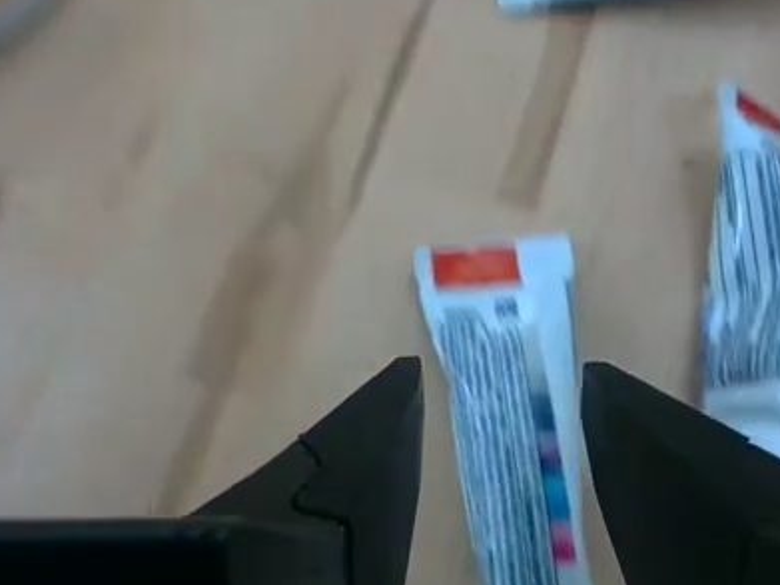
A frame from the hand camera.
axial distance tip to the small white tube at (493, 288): 0.040m
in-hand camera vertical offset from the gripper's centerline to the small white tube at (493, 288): Up: 0.002m
